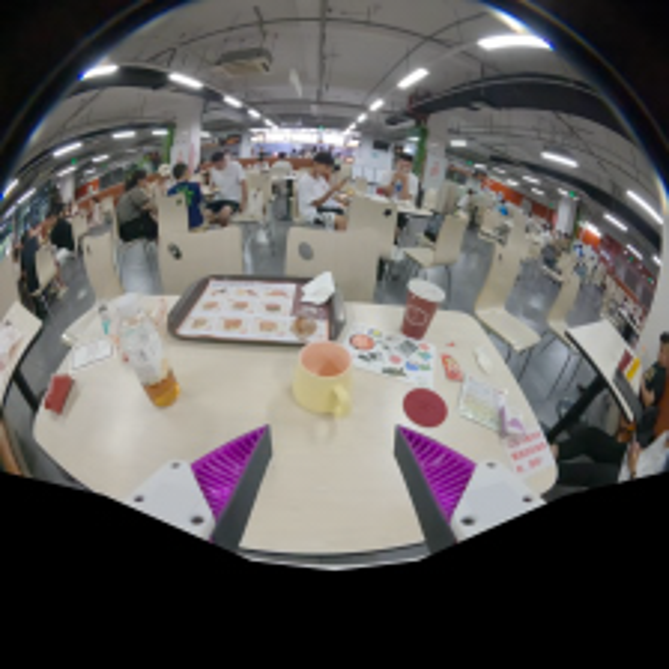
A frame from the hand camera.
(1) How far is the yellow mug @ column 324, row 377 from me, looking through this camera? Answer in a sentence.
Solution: The yellow mug @ column 324, row 377 sits 372 millimetres from the camera.
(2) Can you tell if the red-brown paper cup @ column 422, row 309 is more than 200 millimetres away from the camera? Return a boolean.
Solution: True
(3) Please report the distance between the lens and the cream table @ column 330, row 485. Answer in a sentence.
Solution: The cream table @ column 330, row 485 is at a depth of 323 millimetres.
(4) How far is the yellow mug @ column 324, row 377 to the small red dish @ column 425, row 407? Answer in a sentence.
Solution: Measured point to point, the yellow mug @ column 324, row 377 and the small red dish @ column 425, row 407 are 212 millimetres apart.
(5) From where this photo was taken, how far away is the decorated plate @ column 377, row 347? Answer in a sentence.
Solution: The decorated plate @ column 377, row 347 is at a depth of 575 millimetres.
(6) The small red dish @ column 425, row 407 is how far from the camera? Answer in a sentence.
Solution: In this image, the depth of the small red dish @ column 425, row 407 is roughly 449 millimetres.
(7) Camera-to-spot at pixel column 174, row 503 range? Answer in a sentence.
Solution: The range from the camera to the spot at pixel column 174, row 503 is 63 millimetres.
